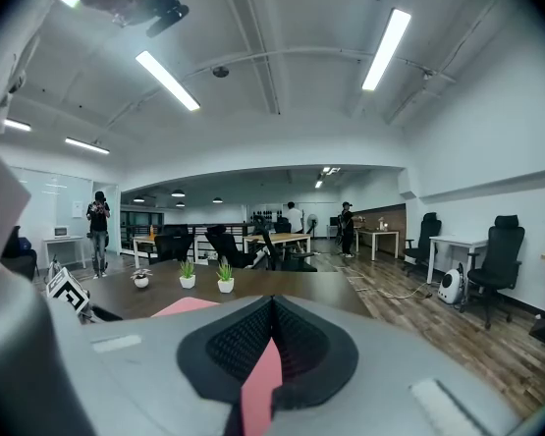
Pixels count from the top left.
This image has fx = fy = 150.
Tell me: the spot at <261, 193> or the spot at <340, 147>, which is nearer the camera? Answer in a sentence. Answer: The spot at <340, 147> is closer.
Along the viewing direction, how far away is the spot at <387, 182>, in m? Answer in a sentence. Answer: That's 3.20 m.
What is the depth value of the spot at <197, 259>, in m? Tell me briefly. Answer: Close to 2.84 m.
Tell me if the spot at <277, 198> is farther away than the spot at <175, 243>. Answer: yes
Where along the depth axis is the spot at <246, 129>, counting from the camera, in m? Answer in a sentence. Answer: The camera is 2.83 m from the spot at <246, 129>.
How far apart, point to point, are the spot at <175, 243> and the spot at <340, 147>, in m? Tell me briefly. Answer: About 3.13 m, straight-line.
